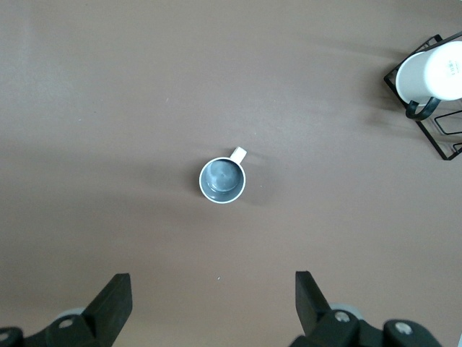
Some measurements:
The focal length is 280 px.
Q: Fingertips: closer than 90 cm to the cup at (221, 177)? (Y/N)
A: Y
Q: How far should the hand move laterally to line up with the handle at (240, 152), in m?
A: 0.029 m to the right
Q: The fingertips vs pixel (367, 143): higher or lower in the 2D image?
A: lower
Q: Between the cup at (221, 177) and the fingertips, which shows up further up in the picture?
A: the cup at (221, 177)
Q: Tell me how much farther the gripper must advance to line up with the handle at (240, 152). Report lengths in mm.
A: 390 mm
